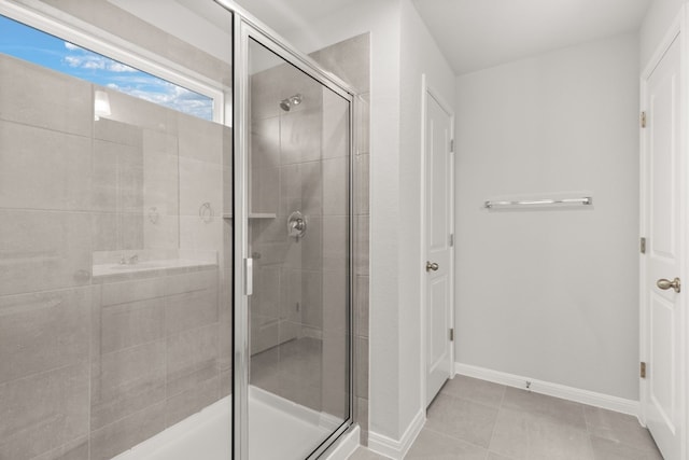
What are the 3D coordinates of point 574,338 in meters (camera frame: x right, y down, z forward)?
(1.63, 0.77, 2.36)

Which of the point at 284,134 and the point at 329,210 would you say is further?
the point at 329,210

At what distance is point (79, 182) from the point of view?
4.48 ft

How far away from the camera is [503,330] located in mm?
2605

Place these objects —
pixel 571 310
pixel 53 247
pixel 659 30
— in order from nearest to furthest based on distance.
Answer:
pixel 53 247 < pixel 659 30 < pixel 571 310

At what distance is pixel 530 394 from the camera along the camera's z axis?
7.99 feet

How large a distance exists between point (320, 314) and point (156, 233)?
872mm

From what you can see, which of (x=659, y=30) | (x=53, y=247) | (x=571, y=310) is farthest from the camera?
(x=571, y=310)

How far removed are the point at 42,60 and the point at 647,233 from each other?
3.14 meters

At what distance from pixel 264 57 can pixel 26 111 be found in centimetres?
92

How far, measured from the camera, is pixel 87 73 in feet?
4.48

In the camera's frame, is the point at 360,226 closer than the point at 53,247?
No

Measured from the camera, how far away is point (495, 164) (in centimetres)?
263

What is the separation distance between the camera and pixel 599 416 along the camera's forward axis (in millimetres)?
2164

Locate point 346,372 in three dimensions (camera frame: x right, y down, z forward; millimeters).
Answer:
(9, 801, 1876)

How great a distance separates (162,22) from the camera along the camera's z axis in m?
1.48

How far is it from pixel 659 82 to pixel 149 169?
8.82ft

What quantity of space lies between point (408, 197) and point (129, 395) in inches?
67.3

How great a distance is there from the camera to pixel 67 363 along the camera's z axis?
55.1 inches

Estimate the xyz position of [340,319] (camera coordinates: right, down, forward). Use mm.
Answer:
(-21, 494, 1841)

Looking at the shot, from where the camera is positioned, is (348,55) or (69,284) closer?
(69,284)

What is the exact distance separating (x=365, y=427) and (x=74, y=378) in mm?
1426

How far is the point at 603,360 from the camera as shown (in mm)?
2275
